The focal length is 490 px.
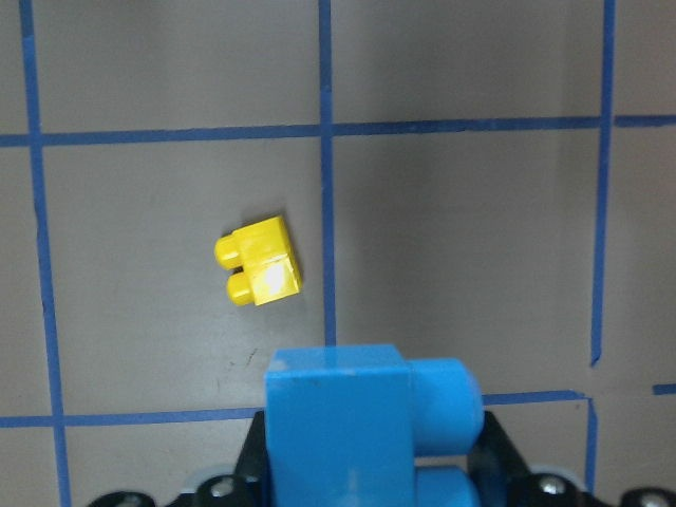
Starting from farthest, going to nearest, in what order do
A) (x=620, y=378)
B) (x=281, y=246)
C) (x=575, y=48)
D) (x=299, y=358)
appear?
(x=620, y=378) → (x=575, y=48) → (x=281, y=246) → (x=299, y=358)

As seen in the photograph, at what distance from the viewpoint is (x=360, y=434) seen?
12.7 cm

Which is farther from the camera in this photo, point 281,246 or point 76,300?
point 76,300

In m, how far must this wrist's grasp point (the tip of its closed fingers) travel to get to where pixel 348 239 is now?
0.270

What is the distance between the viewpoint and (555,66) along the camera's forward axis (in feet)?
1.353

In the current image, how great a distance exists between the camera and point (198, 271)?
0.417 metres

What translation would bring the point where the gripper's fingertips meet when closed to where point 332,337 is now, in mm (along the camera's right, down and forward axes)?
(-20, 14, 269)

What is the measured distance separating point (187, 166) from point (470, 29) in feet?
0.856

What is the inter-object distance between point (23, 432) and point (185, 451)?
141 millimetres

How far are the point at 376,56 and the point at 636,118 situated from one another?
230mm

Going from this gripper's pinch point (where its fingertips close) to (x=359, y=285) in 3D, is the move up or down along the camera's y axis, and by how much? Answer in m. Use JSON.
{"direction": "up", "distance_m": 0.031}

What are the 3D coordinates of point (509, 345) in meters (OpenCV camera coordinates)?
(0.151, 0.081, 0.437)

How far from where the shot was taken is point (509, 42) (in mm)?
409

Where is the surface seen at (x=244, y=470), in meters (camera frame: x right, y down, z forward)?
(-0.023, 0.052, 0.119)

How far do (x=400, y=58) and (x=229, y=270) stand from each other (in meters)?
0.228

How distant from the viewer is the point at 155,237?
412 mm

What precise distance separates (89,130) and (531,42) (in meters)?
0.373

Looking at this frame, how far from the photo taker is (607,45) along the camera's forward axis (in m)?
0.413

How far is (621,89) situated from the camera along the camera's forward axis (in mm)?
417

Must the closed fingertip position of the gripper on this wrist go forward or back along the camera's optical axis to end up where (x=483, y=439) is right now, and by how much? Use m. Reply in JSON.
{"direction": "back", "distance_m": 0.021}

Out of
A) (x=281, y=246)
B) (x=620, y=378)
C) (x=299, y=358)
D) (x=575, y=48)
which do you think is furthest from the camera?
(x=620, y=378)

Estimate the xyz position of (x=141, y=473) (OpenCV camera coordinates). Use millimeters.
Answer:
(-178, 194, 435)

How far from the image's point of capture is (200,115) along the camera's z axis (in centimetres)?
40.3

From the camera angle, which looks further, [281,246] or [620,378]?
[620,378]

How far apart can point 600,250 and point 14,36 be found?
521 millimetres

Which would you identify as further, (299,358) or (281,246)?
(281,246)

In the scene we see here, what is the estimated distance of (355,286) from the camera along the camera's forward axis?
0.425 m
